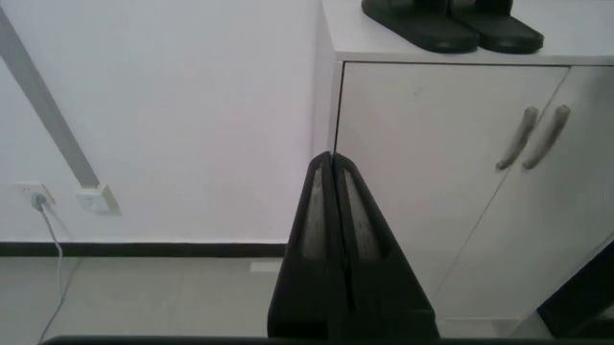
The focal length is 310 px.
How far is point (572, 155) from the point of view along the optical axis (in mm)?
423

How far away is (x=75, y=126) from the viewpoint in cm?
66.4

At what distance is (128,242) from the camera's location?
0.899 metres

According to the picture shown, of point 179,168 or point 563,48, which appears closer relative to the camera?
point 563,48

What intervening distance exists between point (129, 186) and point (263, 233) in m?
0.369

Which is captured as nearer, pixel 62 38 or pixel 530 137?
pixel 530 137

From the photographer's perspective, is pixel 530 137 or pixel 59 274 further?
pixel 59 274

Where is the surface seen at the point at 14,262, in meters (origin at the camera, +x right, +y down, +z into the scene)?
(-0.870, 0.258, 0.916)

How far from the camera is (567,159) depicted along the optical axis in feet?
1.397

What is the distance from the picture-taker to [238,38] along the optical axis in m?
0.572

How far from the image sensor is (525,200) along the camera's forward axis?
469mm

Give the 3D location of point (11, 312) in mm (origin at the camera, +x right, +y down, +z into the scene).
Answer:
(-791, 369, 823)

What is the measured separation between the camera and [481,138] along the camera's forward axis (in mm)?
393

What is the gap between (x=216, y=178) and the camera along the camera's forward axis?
2.505ft

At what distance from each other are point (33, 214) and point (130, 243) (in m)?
0.255

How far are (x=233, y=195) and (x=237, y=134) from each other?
186mm

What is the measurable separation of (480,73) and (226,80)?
1.488 ft

